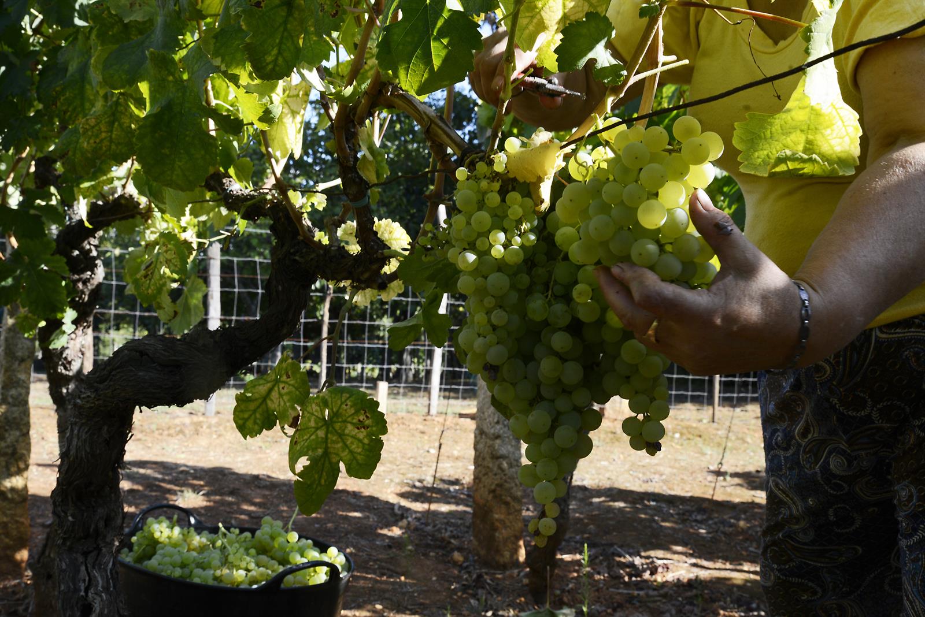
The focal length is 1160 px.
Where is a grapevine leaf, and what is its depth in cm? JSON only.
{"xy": [174, 131], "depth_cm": 105.5}
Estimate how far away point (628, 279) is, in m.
0.808
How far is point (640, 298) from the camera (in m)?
0.791
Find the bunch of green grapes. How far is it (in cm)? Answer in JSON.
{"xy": [562, 294], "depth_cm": 90.8}
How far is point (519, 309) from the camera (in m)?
0.920
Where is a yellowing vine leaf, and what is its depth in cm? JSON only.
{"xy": [335, 442], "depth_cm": 120.6}
